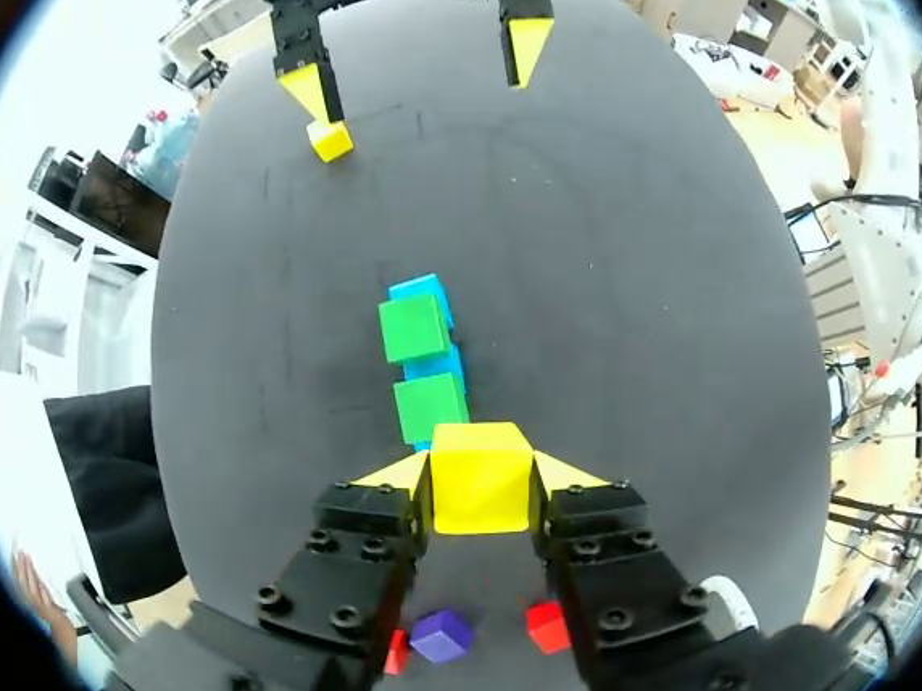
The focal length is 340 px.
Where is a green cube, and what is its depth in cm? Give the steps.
Location: (429, 401)
Endpoints: (398, 414), (464, 401)
Span in pixels = sqrt((464 - 398)^2 + (414 - 401)^2) = 67 px
Actual span ≈ 3.3 cm
Depth = focal length * actual span / span in pixels = 340 * 3.3 / 67 = 16.7 cm
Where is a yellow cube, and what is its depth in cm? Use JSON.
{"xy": [329, 136], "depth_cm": 23.8}
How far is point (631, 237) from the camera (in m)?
0.229
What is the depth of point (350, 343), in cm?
22.7
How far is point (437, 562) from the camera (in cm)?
19.2
